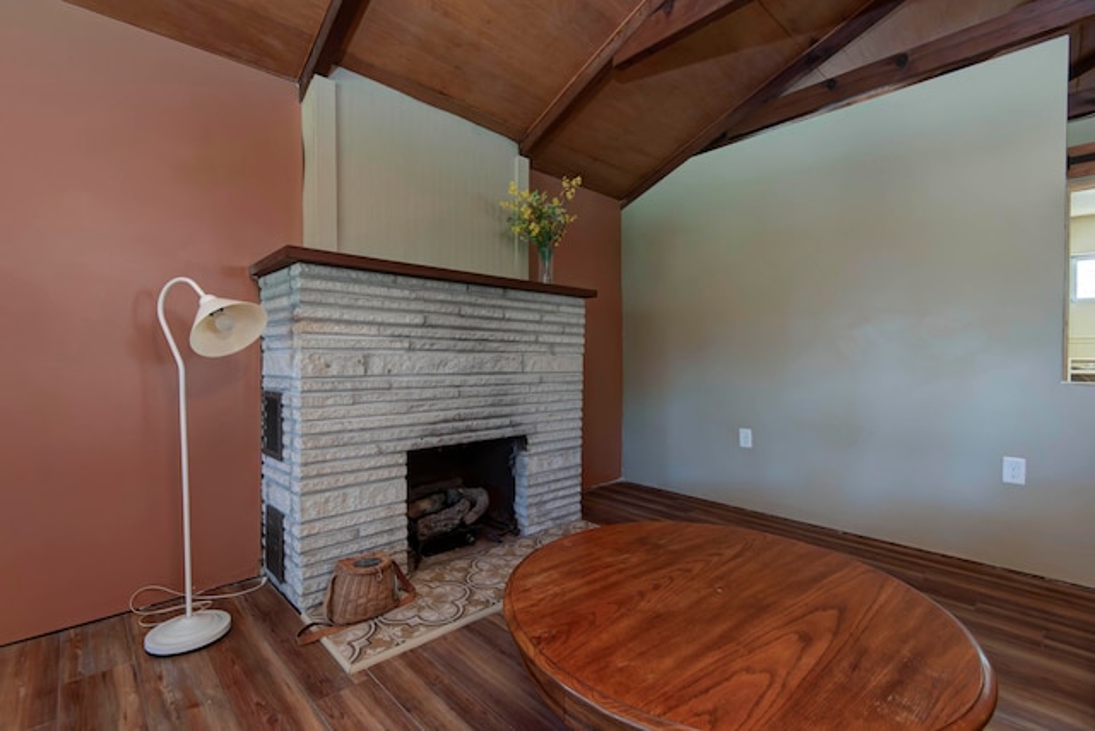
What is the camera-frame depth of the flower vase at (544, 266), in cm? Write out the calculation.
Opposite edges: (545, 244), (545, 283)
Real size parallel to the image plane ≈ 23.5 cm
Size in pixels = 283 - 244 = 39 px
Focal length ≈ 490 px
Distance from the camera = focal length × real size / size in pixels = 490 × 23.5 / 39 = 295.3 cm
